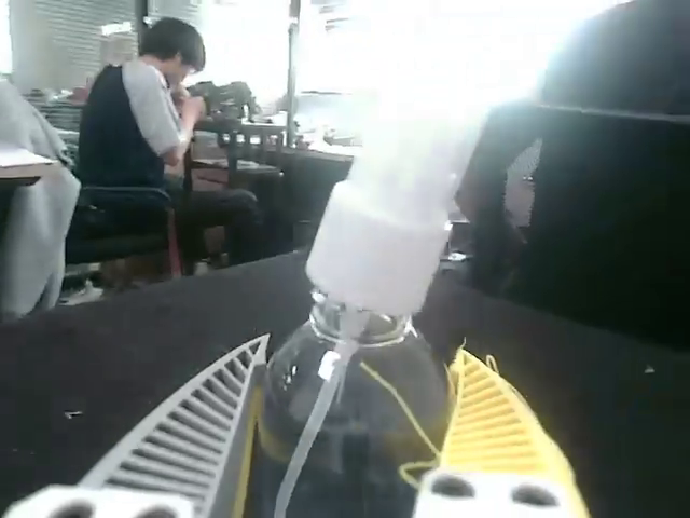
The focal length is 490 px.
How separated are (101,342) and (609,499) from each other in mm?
328

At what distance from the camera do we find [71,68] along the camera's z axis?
2590 mm

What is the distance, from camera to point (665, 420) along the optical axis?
31.5 cm

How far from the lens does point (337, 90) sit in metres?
2.70

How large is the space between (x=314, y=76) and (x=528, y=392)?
2636 millimetres

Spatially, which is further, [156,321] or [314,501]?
[156,321]

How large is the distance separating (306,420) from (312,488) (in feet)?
0.05

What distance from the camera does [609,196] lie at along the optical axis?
20.98 inches

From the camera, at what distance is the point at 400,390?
10.1 cm

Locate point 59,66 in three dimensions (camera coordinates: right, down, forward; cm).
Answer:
(-142.1, -97.0, 256.2)

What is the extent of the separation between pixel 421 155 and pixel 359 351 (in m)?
0.04

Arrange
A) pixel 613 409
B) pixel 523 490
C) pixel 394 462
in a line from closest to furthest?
pixel 523 490
pixel 394 462
pixel 613 409

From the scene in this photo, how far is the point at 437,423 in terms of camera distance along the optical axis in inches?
4.07

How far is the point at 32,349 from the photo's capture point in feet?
1.11

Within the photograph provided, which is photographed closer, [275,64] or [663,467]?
[663,467]

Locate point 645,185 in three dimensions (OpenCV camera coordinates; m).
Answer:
(0.318, -0.069, 0.502)

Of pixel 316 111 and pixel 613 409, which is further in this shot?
pixel 316 111

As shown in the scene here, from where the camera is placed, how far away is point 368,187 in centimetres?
9.3

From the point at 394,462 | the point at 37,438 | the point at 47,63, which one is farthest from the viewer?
the point at 47,63

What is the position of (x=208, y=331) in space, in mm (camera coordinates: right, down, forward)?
(-97, 62, 385)

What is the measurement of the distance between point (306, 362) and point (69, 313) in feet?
1.18

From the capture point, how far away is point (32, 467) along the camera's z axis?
0.23 m

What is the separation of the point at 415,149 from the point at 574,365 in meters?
0.36
